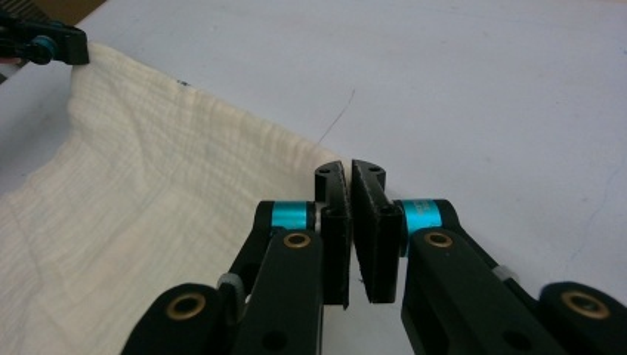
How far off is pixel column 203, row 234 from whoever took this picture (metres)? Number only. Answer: 0.180
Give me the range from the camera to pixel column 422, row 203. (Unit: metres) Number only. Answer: 0.083
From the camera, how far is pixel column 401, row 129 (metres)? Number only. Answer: 0.175
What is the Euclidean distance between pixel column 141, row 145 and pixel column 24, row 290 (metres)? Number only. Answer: 0.116
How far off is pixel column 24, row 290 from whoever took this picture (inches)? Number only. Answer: 8.0
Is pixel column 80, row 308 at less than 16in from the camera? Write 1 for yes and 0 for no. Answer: 1
